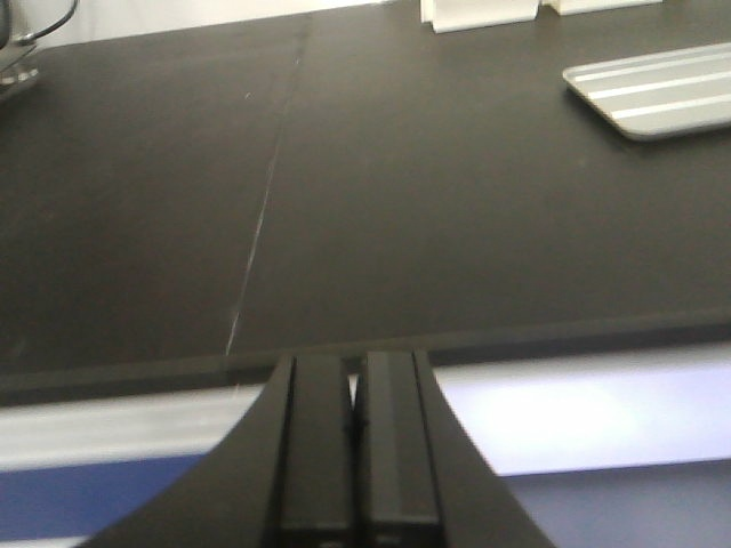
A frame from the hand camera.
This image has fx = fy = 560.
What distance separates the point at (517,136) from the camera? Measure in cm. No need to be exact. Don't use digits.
forty-six centimetres
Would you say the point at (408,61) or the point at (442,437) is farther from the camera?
the point at (408,61)
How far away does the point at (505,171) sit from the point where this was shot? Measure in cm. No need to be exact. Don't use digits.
forty-two centimetres
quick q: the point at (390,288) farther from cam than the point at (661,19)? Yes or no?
no
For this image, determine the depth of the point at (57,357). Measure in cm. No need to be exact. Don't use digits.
thirty-three centimetres
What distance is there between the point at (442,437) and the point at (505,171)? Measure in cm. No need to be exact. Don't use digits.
thirty-six centimetres
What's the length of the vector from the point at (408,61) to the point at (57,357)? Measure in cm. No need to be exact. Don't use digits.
forty-nine centimetres
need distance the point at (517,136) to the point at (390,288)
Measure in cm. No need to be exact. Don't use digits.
twenty-one centimetres
